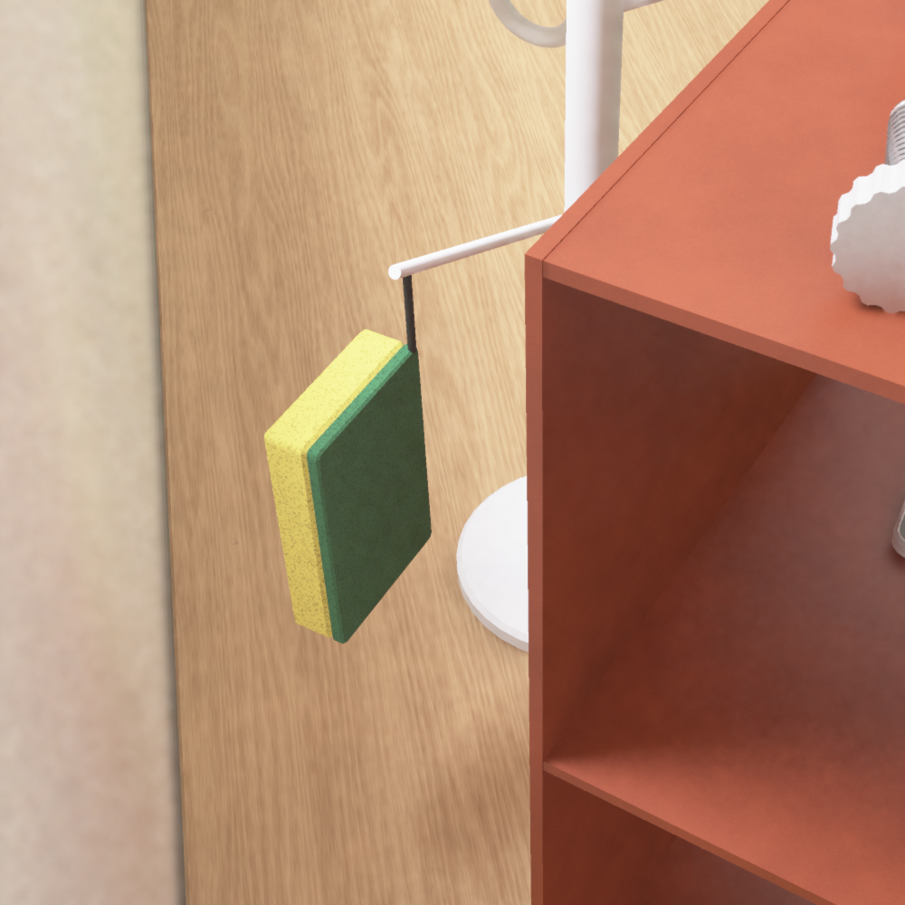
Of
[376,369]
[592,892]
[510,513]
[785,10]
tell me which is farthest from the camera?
[510,513]

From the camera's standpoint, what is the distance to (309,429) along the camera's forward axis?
63.9 centimetres

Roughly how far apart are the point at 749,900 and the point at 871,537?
0.742 feet

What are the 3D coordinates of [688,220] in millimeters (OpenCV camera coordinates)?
(63, -62, 444)

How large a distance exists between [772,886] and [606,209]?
45.8cm

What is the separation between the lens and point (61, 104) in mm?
783

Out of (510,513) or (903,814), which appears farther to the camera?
(510,513)

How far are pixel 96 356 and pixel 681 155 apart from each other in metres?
0.40

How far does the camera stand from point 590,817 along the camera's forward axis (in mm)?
668

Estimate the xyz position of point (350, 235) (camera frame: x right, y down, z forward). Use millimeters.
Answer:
(-74, -157, 1199)

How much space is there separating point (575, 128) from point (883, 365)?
14.50 inches

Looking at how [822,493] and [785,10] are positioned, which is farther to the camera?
[822,493]

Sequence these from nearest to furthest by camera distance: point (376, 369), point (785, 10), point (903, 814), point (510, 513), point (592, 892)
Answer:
point (785, 10), point (903, 814), point (376, 369), point (592, 892), point (510, 513)

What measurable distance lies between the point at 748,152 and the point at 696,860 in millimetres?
447

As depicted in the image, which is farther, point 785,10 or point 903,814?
point 903,814

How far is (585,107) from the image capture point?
2.398ft

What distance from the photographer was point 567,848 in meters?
0.66

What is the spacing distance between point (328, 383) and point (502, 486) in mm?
363

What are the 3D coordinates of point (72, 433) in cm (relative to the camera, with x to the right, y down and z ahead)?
(-15.4, -0.8, 67.1)

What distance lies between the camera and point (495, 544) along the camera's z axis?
3.132ft

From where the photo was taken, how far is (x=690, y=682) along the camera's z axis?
61.0 cm

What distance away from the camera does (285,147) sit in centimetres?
128.5

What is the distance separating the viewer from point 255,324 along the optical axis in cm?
113.0
